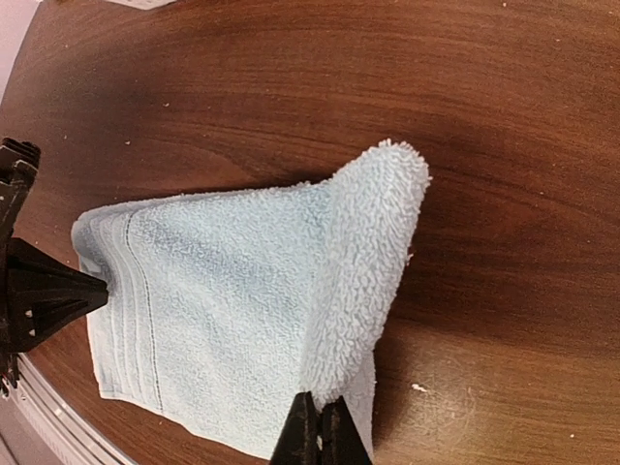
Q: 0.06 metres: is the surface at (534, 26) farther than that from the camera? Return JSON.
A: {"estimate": true}
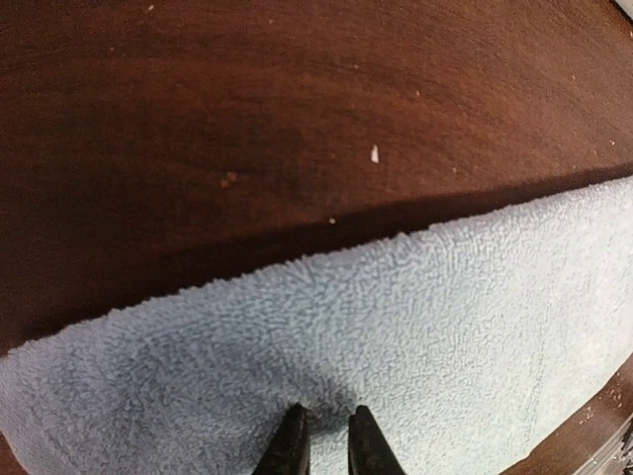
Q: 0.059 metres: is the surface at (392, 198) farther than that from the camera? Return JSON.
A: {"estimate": true}
